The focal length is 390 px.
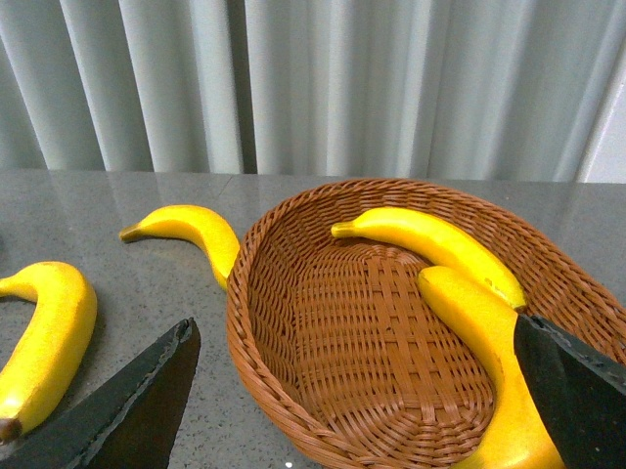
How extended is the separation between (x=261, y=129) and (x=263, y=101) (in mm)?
43

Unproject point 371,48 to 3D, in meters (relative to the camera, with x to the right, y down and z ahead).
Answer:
(0.084, -0.279, 0.566)

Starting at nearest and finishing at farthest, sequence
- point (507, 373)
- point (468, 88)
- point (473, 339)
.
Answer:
point (507, 373)
point (473, 339)
point (468, 88)

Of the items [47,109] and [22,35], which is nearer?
[22,35]

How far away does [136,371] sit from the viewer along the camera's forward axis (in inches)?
3.07

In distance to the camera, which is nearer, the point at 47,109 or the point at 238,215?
the point at 238,215

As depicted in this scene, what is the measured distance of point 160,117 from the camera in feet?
1.999

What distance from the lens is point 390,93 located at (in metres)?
0.603

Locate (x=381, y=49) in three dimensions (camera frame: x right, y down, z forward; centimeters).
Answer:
(10.0, -27.9, 56.9)

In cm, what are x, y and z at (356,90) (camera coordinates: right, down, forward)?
(6.4, -22.4, 58.5)

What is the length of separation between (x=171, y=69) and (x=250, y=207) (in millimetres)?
259

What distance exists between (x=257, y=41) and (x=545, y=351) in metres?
0.560

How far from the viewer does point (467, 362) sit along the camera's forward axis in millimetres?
277

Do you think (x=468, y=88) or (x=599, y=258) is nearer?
(x=599, y=258)

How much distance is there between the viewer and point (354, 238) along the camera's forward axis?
41.5cm

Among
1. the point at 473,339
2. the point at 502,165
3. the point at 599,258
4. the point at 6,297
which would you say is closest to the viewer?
the point at 473,339

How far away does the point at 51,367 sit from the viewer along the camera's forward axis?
249 millimetres

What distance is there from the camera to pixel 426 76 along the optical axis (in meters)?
0.570

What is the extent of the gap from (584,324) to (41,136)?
2.491 ft

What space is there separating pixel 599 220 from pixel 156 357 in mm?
578

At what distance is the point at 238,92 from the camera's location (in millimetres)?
592

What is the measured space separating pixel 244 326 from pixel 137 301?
0.170 meters

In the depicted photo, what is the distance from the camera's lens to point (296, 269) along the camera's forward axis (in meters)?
0.371
